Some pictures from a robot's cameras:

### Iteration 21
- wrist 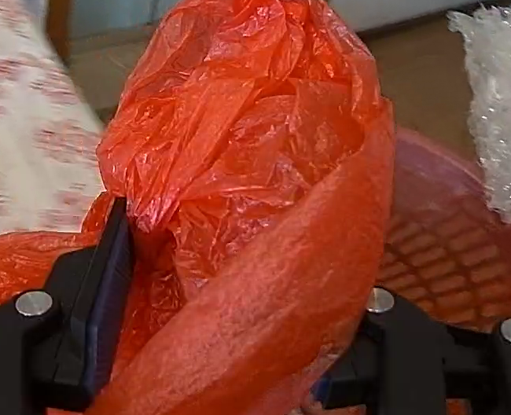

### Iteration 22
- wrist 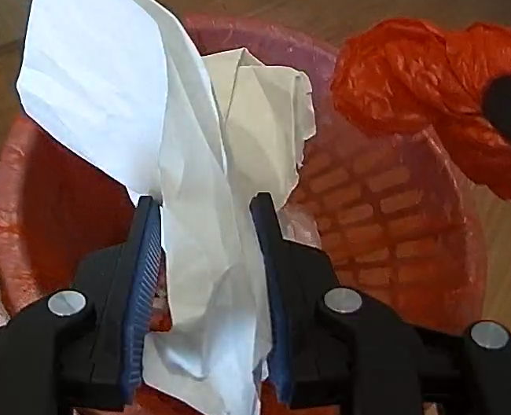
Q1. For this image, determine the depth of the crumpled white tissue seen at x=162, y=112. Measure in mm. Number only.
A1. 100

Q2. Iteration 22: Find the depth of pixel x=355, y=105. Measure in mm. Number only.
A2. 178

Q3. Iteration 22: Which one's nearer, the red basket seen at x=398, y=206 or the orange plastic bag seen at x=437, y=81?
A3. orange plastic bag

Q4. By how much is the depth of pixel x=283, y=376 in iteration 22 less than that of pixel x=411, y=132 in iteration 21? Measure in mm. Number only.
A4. 341

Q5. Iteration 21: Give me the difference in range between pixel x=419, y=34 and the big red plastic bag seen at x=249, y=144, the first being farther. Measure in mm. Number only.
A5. 2158

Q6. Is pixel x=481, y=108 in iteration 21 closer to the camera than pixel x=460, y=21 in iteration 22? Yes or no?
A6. Yes

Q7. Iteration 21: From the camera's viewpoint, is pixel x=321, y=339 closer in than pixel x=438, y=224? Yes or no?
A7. Yes

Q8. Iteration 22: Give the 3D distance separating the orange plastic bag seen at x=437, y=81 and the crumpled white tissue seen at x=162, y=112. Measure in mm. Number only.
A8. 108

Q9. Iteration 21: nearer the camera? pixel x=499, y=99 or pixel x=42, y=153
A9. pixel x=499, y=99

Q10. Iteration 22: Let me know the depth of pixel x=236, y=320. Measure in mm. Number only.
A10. 107

